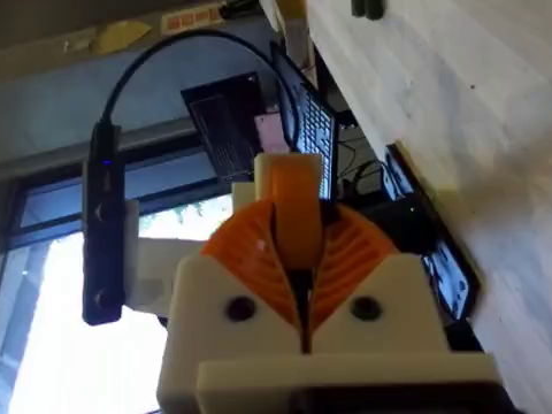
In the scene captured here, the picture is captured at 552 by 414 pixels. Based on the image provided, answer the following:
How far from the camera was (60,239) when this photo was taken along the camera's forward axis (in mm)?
3618

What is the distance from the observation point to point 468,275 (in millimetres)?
357

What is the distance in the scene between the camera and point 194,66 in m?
3.302

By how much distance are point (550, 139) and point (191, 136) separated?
12.034ft

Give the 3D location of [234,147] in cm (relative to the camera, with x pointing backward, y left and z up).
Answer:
(-213.8, 21.1, 30.0)

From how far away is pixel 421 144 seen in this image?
1.315ft

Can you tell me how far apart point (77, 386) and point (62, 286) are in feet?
2.585

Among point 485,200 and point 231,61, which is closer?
point 485,200

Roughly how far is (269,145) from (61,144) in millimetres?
2449

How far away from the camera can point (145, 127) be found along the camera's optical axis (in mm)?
3695

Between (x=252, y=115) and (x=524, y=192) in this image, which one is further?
(x=252, y=115)

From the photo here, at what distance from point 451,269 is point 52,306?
11.887 feet

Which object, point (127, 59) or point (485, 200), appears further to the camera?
point (127, 59)

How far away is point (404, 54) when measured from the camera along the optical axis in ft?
1.268

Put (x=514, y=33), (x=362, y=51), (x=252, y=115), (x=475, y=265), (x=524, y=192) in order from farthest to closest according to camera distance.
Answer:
(x=252, y=115) → (x=362, y=51) → (x=475, y=265) → (x=524, y=192) → (x=514, y=33)

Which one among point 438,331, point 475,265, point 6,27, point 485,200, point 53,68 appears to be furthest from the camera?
point 6,27

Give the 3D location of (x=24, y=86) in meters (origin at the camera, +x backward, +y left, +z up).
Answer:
(-3.228, 1.879, 0.903)

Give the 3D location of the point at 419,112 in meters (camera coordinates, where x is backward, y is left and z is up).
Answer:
(-0.387, -0.134, 0.089)

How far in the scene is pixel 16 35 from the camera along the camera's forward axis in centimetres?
343.4

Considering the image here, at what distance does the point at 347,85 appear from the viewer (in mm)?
638

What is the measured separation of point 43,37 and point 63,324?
226.6 cm

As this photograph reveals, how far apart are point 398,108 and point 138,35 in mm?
3285

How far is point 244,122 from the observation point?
2.040 m
